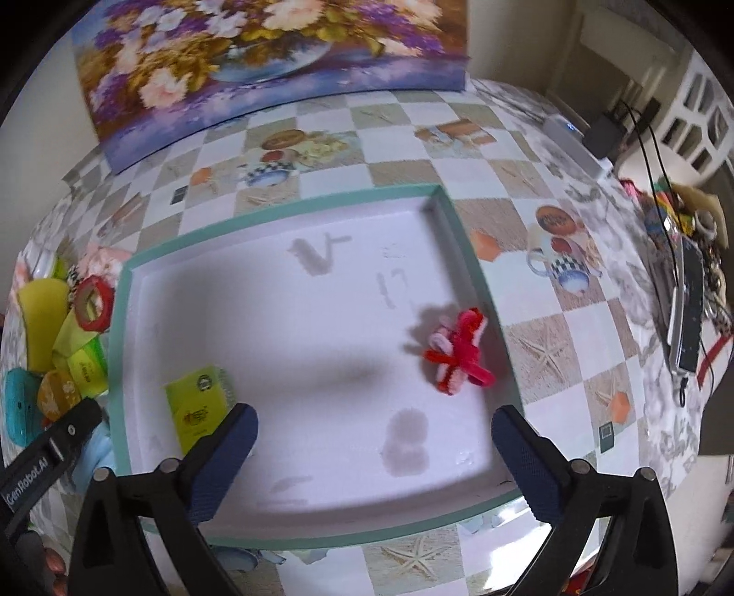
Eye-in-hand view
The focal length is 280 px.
Q1. Roughly how far is the tray at (293, 202) from point (229, 497) in the actual scene? (Unit: centimeters)
A1. 22.1 centimetres

Q2. which one closer to camera, the green tissue pack at (198, 408) or point (466, 268)?
A2. the green tissue pack at (198, 408)

Q3. Distance of the tray at (293, 202) from the lens? (Unit: centimeters)
A3. 19.3 centimetres

